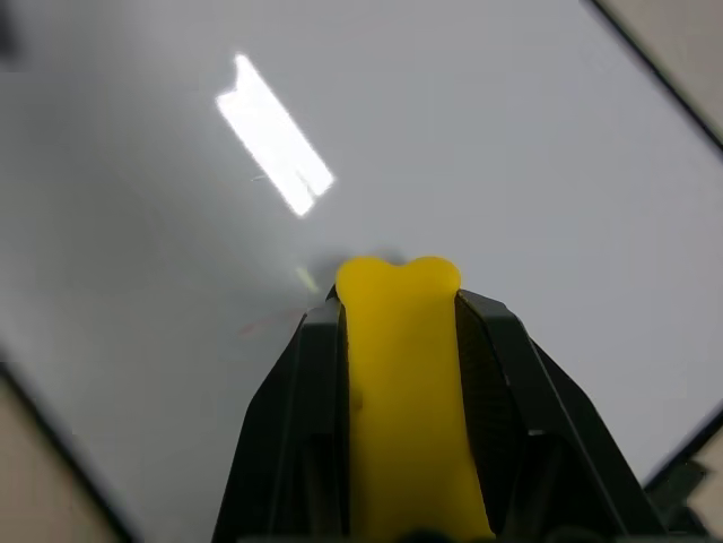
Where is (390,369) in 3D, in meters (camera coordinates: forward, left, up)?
(0.088, -0.007, -0.019)

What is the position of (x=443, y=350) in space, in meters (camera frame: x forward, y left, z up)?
(0.090, -0.018, -0.016)

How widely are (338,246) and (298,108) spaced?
1.58 inches

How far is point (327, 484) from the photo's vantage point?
0.064 m

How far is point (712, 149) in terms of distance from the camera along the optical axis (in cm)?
13.4

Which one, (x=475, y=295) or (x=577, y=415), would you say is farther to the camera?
(x=475, y=295)

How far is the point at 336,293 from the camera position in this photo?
101 mm

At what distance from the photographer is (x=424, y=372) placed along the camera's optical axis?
0.088m

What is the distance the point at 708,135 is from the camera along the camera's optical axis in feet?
0.440

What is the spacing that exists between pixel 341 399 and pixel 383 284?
0.032 metres

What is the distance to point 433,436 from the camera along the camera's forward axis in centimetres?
8.1

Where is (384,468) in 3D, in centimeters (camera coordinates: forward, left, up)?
(7.9, -0.5, -3.5)

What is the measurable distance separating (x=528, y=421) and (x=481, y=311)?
0.93 inches

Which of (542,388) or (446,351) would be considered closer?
(542,388)

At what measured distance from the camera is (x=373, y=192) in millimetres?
123

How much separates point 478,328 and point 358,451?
31 mm

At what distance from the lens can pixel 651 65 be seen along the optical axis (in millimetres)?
133

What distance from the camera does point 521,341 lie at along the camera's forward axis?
0.073m

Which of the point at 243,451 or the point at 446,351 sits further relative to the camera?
the point at 446,351

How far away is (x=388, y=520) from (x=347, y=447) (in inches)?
0.62

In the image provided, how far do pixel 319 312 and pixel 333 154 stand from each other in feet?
0.177
